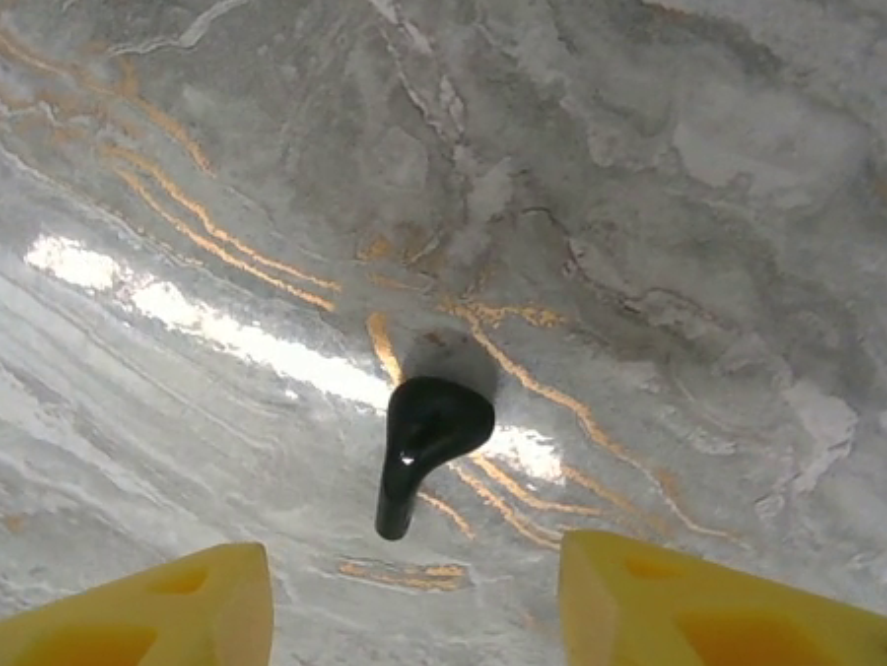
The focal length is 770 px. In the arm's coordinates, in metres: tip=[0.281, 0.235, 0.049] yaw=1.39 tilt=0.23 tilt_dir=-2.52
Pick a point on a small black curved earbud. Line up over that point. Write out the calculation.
Small black curved earbud: pixel (438, 422)
Where the gripper would land: (440, 462)
Gap right in the picture: about -0.001 m
Gap up in the picture: about 0.006 m
Picture right, in the arm's axes = (cos(yaw), sin(yaw)) = (cos(1.39), sin(1.39)) = (0.180, 0.984)
Picture up, in the arm's axes = (-sin(yaw), cos(yaw)) = (-0.984, 0.180)
Move = gap right * picture right + gap up * picture up = -0.001 * (0.180, 0.984) + 0.006 * (-0.984, 0.180) = (-0.006, 0.000) m
Goal = tip + move = (0.281, 0.235) + (-0.006, 0.000) = (0.275, 0.235) m
Distance to move = sqrt((-0.006)^2 + 0.000^2) = 0.006 m
Lined up to begin with (within 0.02 m)? 0.006 < 0.02, so yes
